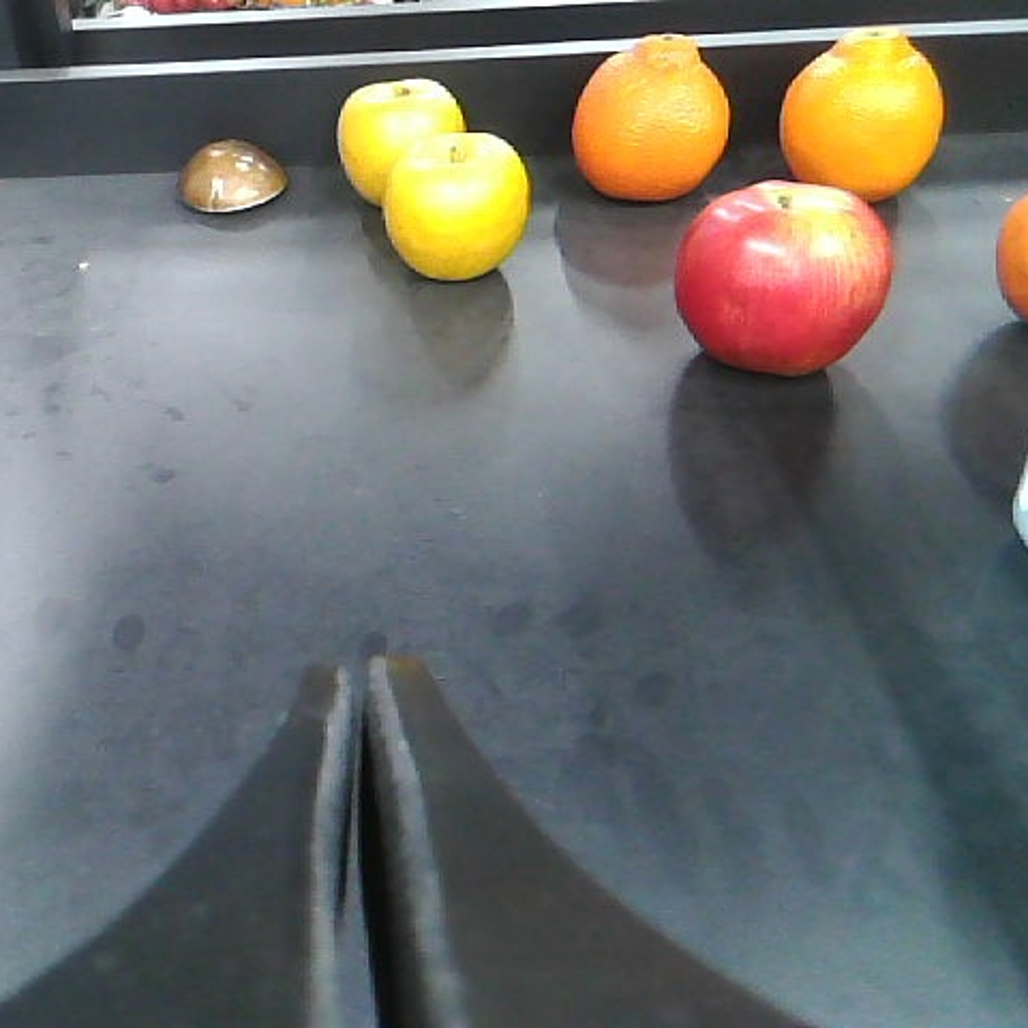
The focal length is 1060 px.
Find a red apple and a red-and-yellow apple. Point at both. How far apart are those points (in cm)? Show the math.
Red apple: at (782, 266), depth: about 48.1 cm
Red-and-yellow apple: at (388, 116), depth: about 66.0 cm
Difference across the image: about 21.5 cm
Depth difference = 66.0 - 48.1 = 17.9 cm
Total distance = sqrt(difference across the image^2 + depth difference^2) = sqrt(21.5^2 + 17.9^2) = 28.0 cm
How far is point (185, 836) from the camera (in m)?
0.335
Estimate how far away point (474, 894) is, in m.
0.072
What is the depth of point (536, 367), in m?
0.546
